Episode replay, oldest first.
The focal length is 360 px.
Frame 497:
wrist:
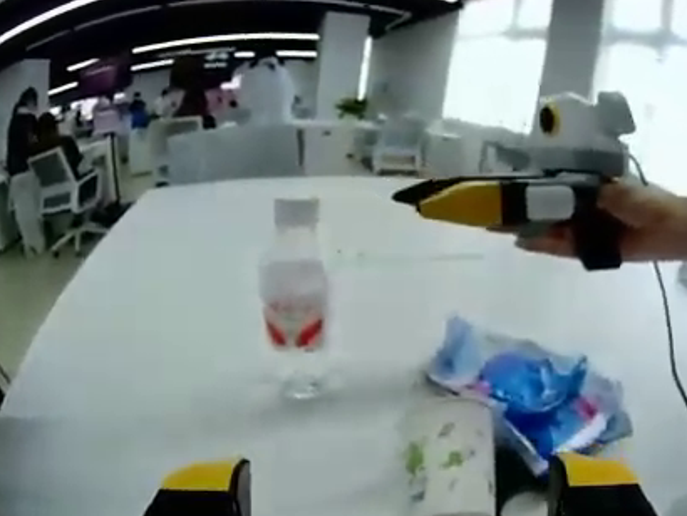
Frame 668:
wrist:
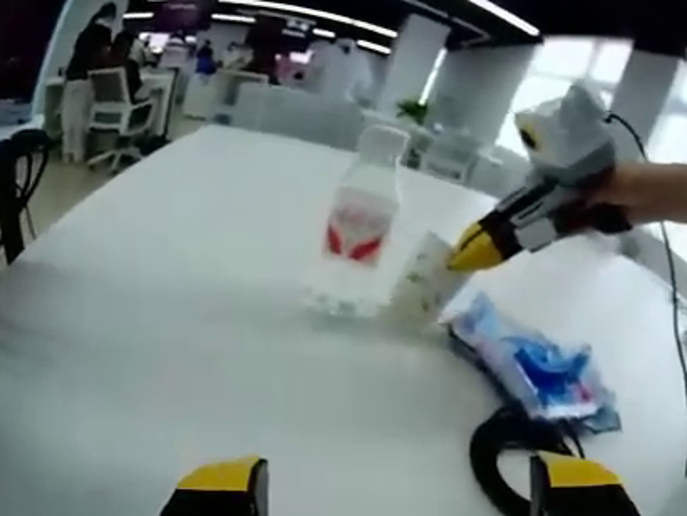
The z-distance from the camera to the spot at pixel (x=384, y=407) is 25.0 cm.
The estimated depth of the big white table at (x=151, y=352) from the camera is 23.6 cm.
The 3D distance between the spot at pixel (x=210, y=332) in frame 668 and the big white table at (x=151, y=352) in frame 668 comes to 5.4 cm.
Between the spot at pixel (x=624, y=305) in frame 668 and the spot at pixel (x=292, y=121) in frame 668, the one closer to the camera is the spot at pixel (x=624, y=305) in frame 668.
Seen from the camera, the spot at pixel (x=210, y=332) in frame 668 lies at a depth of 27.3 cm.
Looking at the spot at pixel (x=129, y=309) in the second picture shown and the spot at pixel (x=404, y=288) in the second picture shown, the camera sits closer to the spot at pixel (x=129, y=309) in the second picture shown.
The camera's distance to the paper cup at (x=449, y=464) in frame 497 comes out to 17.9 cm.
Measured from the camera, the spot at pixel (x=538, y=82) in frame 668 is 355.8 cm away.
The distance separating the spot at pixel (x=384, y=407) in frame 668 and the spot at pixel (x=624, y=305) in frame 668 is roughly 78.7 cm.
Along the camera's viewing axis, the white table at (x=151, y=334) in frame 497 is 37.2 cm out.
